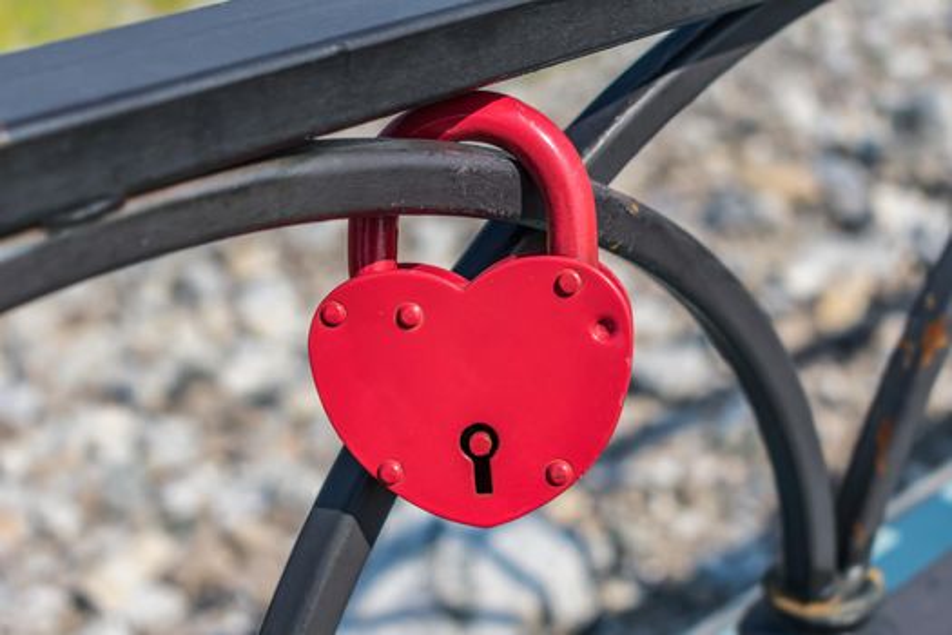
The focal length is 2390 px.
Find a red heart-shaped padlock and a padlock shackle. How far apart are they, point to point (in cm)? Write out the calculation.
Red heart-shaped padlock: at (477, 343), depth ≈ 41.3 cm
Padlock shackle: at (514, 140), depth ≈ 40.9 cm
Offset in the image plane ≈ 3.5 cm
Depth offset = 41.3 - 40.9 = 0.4 cm
Distance = √(offset in the image plane² + depth offset²) = √(3.5² + 0.4²) = 3.5 cm
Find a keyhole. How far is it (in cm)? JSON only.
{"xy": [481, 454], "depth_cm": 42.2}
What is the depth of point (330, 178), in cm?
38.3
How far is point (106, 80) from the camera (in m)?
0.36
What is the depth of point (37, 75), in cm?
36.5
